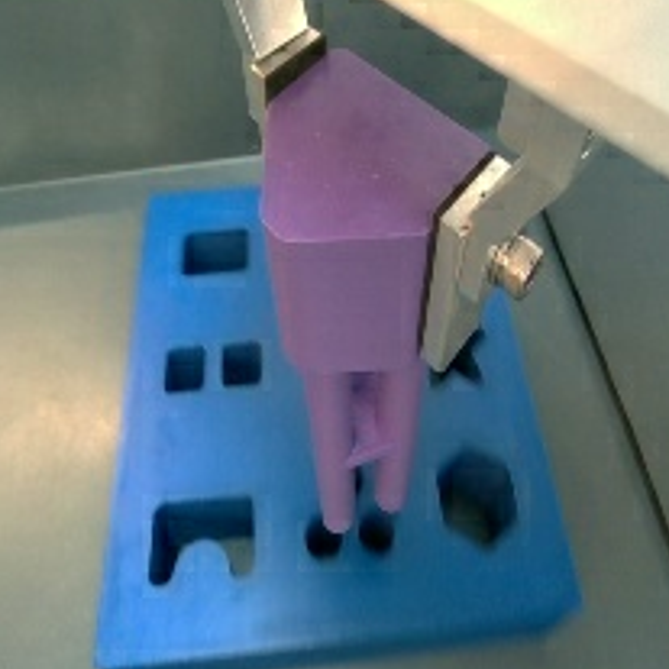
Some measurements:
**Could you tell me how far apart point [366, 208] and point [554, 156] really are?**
3.9 centimeters

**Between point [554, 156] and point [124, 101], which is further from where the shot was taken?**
point [124, 101]

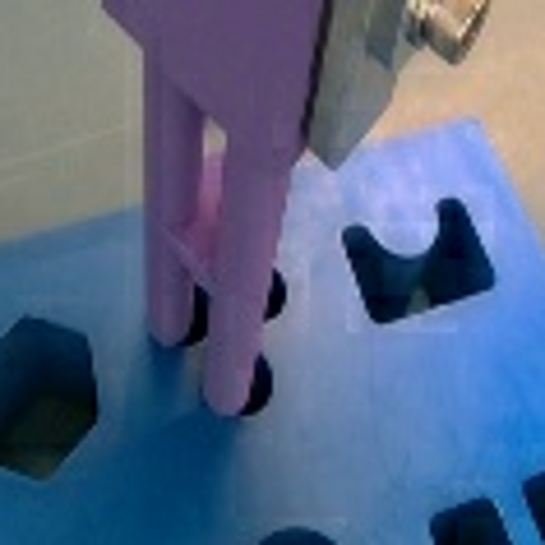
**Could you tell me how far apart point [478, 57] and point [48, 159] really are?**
22.4 centimeters

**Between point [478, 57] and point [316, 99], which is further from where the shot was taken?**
point [478, 57]

